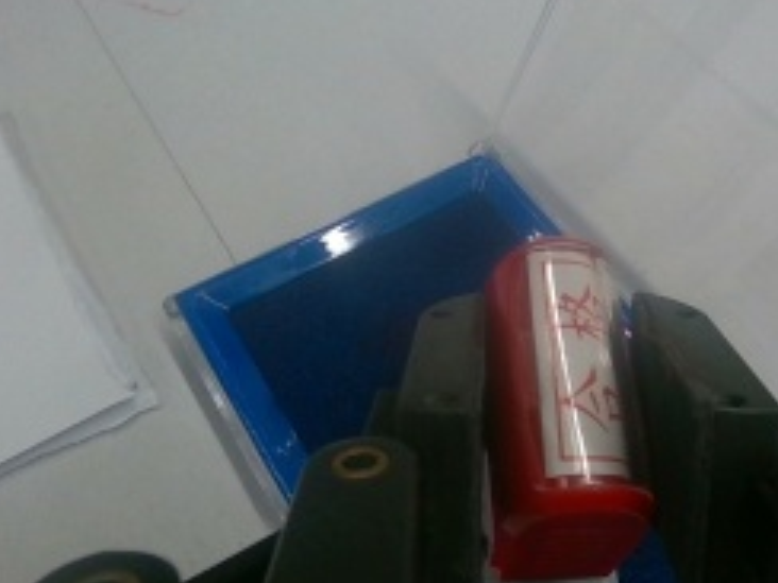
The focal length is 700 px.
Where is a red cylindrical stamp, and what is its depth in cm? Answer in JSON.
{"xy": [569, 498], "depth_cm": 8.2}
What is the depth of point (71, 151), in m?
0.188
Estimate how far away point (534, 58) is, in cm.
22.2
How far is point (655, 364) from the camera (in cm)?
8.6
